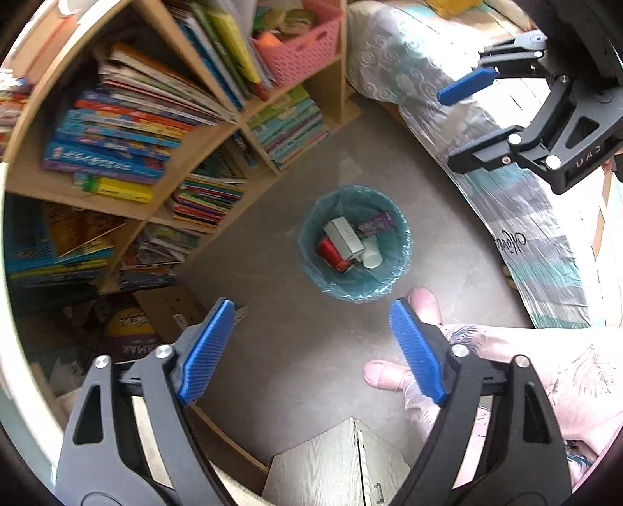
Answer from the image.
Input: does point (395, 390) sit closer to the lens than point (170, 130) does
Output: No.
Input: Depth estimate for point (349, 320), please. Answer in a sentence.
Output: It's about 74.0 cm away.
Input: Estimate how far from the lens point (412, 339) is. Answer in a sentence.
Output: Point (412, 339) sits about 9.1 cm away.
